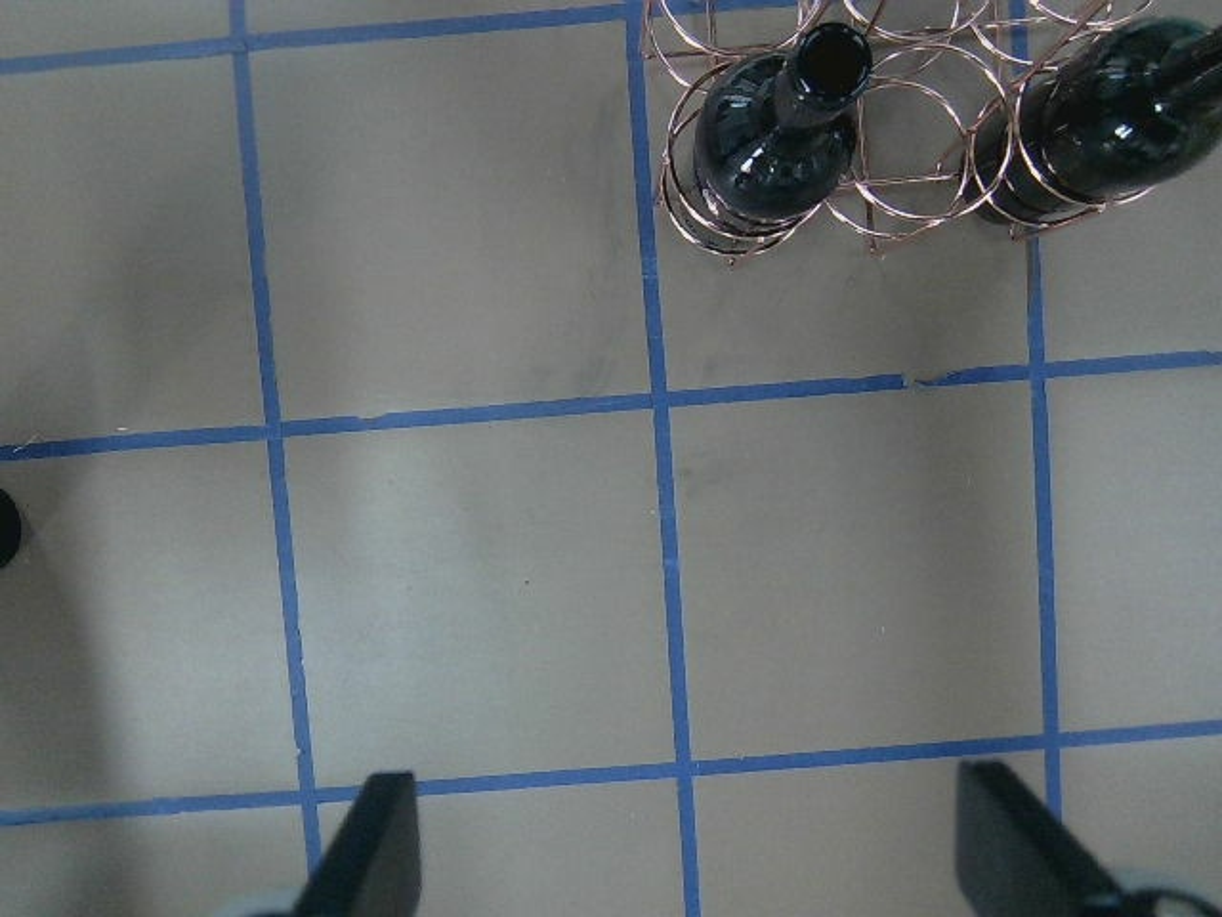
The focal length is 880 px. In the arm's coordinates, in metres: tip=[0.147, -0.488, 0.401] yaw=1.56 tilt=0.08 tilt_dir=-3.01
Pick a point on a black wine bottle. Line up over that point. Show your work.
Black wine bottle: pixel (774, 128)
Where the gripper would land: (644, 542)
Gap right in the picture ≈ 0.053 m
Gap up in the picture ≈ 0.189 m
Picture right, in the arm's axes = (cos(yaw), sin(yaw)) = (cos(1.56), sin(1.56)) = (0.011, 1.000)
Picture up, in the arm's axes = (-sin(yaw), cos(yaw)) = (-1.000, 0.011)
Move = gap right × picture right + gap up × picture up = 0.053 × (0.011, 1.000) + 0.189 × (-1.000, 0.011) = (-0.188, 0.055) m
Goal = tip + move = (0.147, -0.488) + (-0.188, 0.055) = (-0.041, -0.433) m
Length of the move = √((-0.188)² + 0.055²) = 0.196 m
Already lined up (within 0.02 m)? 0.196 ≥ 0.02, so no
